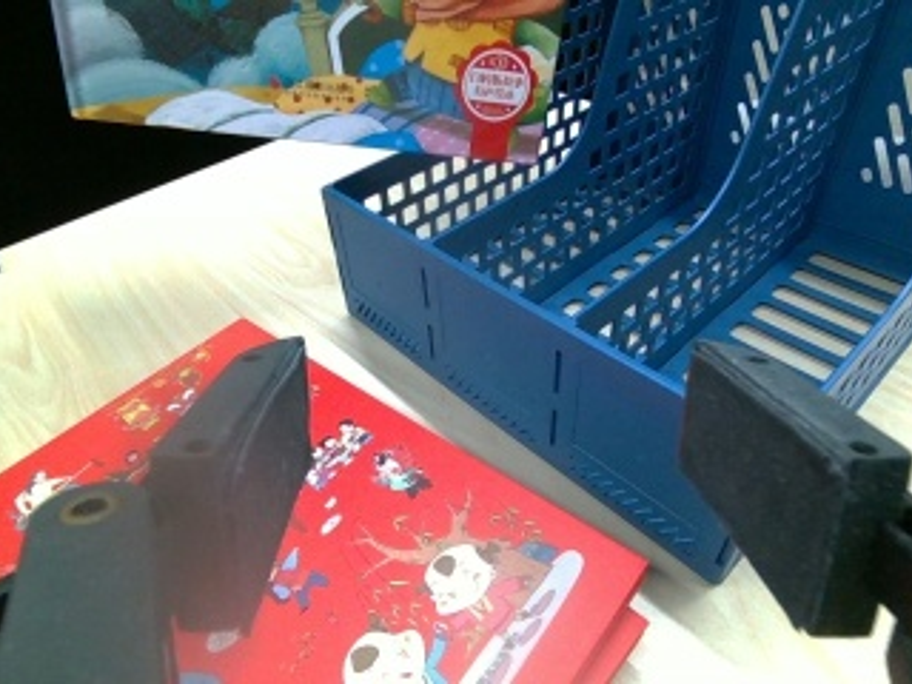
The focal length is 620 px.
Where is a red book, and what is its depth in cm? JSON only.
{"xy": [448, 582], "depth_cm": 21.9}
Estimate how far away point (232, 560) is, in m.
0.07
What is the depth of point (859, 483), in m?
0.07
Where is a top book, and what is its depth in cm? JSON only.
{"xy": [394, 75], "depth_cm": 28.7}
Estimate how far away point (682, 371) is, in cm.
32.5
